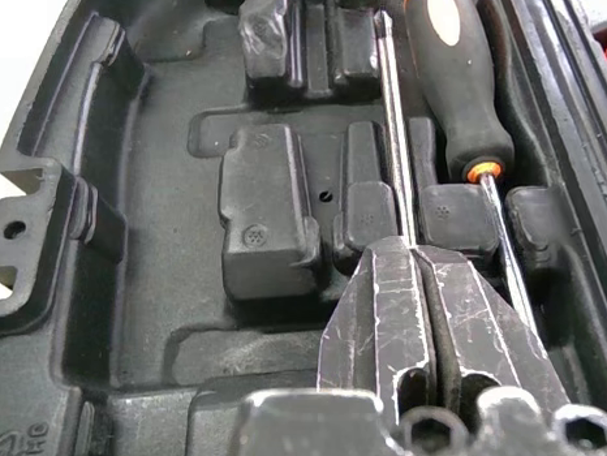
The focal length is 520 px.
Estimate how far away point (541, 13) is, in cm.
15.2
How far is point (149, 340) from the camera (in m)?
0.12
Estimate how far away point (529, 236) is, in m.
0.12
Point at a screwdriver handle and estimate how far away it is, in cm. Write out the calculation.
Pixel: (448, 41)
Edges: (421, 83), (491, 66)
Apparent span = sqrt((491 - 421)^2 + (83 - 66)^2) = 72 px
Actual span: about 2.1 cm
Distance from the camera = focal length * actual span / apparent span = 520 * 2.1 / 72 = 15.2 cm
